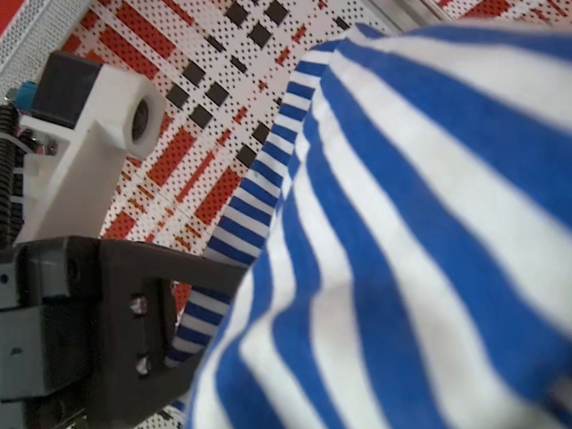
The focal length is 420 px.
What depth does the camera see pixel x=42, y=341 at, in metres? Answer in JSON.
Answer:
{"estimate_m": 0.132}
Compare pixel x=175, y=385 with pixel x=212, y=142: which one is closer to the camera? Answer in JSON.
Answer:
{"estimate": "pixel x=175, y=385"}
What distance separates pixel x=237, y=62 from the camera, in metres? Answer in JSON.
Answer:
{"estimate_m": 0.483}
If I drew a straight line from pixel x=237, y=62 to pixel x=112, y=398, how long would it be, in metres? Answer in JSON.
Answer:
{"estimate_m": 0.402}
